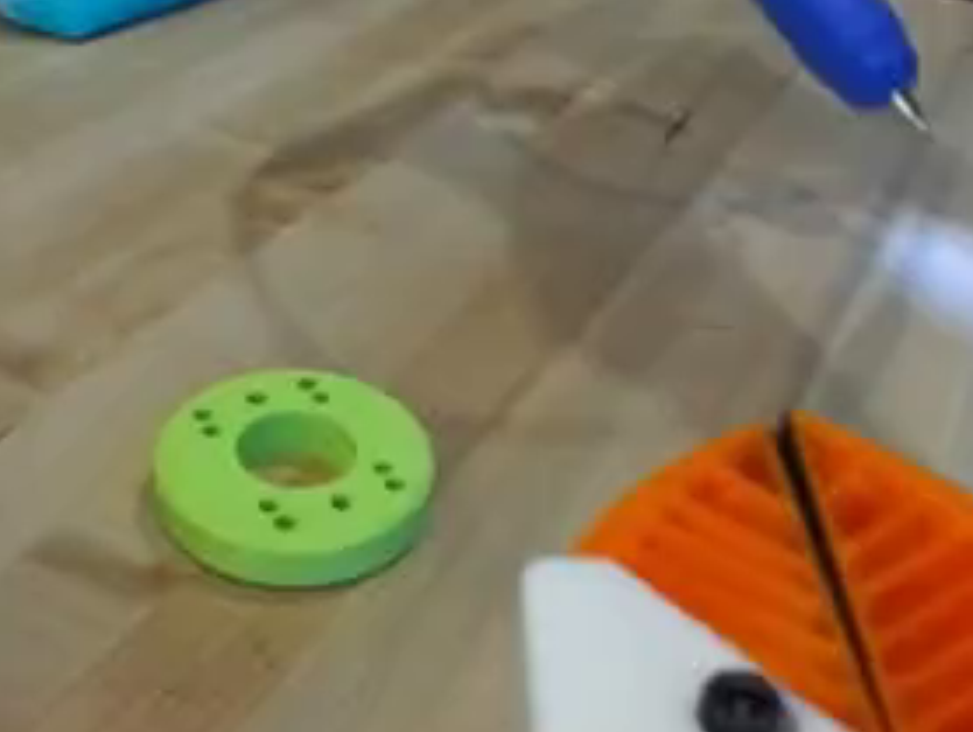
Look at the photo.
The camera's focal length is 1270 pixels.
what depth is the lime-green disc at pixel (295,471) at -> 419 mm
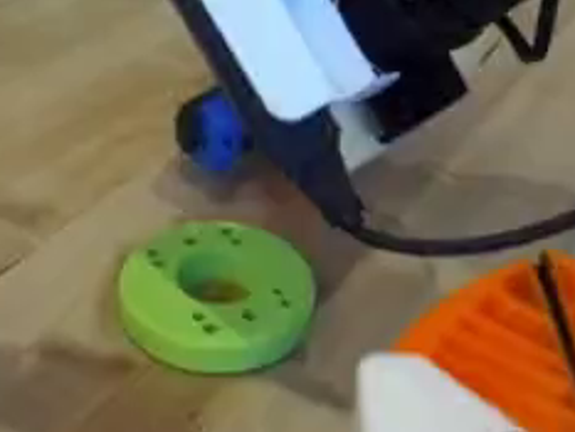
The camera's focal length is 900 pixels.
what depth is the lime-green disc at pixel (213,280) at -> 422 mm
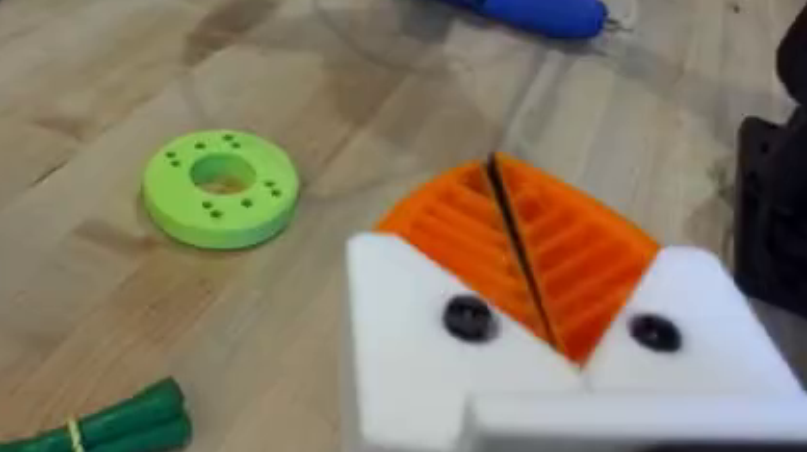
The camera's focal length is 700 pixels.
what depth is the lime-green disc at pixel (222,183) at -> 420 mm
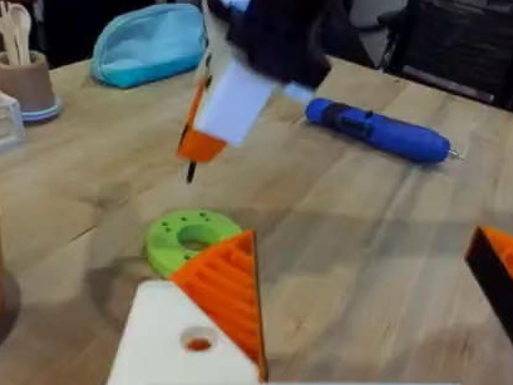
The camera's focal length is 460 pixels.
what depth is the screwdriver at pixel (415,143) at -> 604 mm
